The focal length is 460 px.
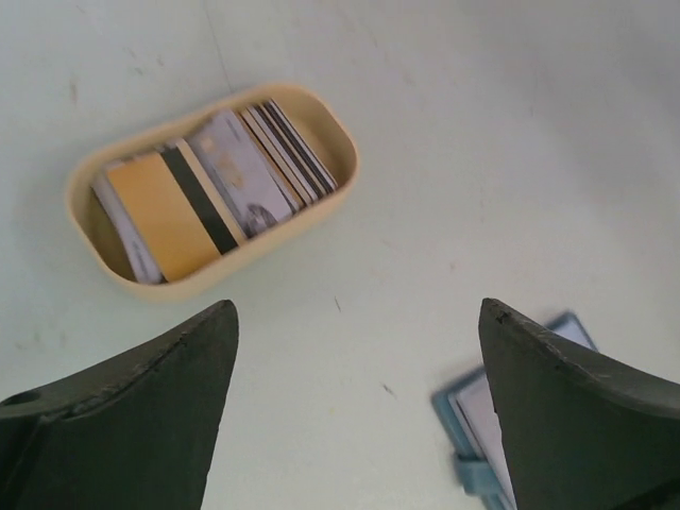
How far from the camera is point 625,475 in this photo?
66 millimetres

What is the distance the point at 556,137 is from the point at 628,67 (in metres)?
0.18

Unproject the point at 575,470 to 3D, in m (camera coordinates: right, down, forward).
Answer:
(0.043, 0.040, 0.081)

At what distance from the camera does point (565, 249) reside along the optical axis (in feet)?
1.35

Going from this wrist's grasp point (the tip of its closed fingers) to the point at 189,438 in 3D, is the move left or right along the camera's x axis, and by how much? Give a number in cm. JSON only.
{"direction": "left", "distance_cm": 4.2}

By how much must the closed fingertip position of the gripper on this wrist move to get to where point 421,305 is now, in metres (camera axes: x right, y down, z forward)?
(0.058, 0.021, 0.205)

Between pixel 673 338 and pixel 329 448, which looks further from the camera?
pixel 673 338

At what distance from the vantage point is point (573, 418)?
82 millimetres

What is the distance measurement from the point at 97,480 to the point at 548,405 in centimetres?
8.4

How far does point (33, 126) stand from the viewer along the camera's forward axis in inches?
12.93

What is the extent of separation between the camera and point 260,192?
309 mm

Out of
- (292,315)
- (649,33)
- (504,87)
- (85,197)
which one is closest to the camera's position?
(85,197)

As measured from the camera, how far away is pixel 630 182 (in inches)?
18.33

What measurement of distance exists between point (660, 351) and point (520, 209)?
0.592ft

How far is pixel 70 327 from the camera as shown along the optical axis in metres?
0.29

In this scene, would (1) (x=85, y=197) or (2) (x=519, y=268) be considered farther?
(2) (x=519, y=268)

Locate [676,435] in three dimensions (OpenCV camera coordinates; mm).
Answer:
(42, 22, 54)

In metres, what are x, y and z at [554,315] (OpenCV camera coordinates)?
(0.184, 0.052, 0.383)

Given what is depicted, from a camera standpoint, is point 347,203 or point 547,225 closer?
point 347,203

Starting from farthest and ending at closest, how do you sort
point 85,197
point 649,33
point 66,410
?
point 649,33, point 85,197, point 66,410

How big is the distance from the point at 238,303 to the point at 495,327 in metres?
0.22

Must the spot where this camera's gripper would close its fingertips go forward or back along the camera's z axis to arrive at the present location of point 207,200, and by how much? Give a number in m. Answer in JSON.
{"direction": "forward", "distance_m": 0.154}

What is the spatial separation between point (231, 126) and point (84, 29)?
16.2 cm

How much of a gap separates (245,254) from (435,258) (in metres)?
0.16

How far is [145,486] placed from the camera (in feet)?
0.29

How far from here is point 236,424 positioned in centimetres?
29.2

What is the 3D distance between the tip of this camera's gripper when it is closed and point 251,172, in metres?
0.19
